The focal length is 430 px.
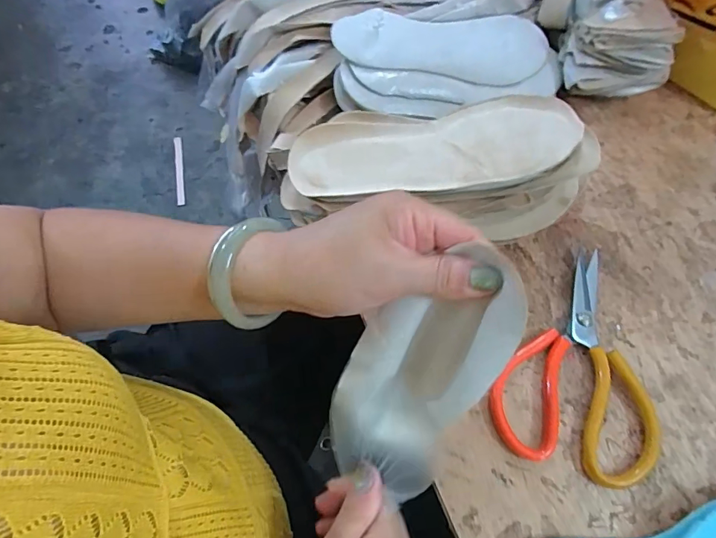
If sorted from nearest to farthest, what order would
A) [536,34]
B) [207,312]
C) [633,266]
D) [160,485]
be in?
[160,485] < [207,312] < [633,266] < [536,34]

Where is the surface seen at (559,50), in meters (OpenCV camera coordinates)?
(0.226, -0.244, 0.480)

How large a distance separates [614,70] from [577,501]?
0.417 m

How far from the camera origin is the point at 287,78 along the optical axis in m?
0.449

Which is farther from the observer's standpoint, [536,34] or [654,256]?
[536,34]

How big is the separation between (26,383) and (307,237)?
0.468 feet

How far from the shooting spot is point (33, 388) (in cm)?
18.8

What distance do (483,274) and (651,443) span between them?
0.223 meters

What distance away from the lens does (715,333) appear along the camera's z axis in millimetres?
368

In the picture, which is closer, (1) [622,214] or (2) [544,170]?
(2) [544,170]

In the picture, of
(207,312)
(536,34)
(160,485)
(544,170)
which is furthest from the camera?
(536,34)

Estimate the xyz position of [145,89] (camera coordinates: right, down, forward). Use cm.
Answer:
(-72.6, -61.3, 146.6)

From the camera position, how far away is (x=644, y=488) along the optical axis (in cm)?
31.2

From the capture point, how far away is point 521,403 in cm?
33.5

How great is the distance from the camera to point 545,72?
1.554ft

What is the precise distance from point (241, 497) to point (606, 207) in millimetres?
415

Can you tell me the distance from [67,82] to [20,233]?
1534 millimetres

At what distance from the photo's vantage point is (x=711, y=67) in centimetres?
47.1

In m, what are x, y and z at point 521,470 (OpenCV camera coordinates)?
(0.120, 0.147, 0.313)

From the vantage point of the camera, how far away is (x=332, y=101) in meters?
0.454

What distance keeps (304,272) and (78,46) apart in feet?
6.440

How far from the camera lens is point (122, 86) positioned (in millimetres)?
1470

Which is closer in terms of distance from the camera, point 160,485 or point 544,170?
point 160,485
